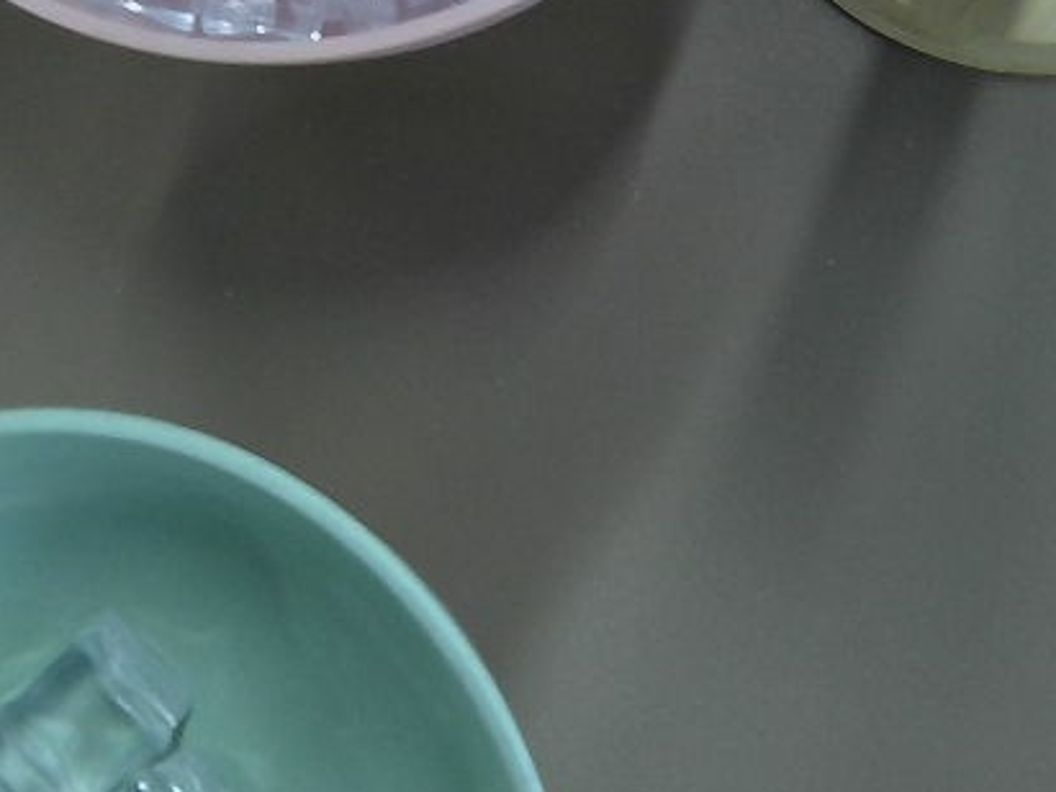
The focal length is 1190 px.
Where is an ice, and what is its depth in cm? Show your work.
Position in the image: (104, 708)
Endpoints: (41, 676), (126, 773)
Size in pixels = sqrt((126 - 41)**2 + (773 - 676)**2) = 129 px
True size ~ 2.1 cm
Distance = focal length * true size / size in pixels = 1190 * 2.1 / 129 = 19.4 cm
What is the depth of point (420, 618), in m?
0.19
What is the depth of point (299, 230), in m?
0.30
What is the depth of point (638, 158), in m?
0.29
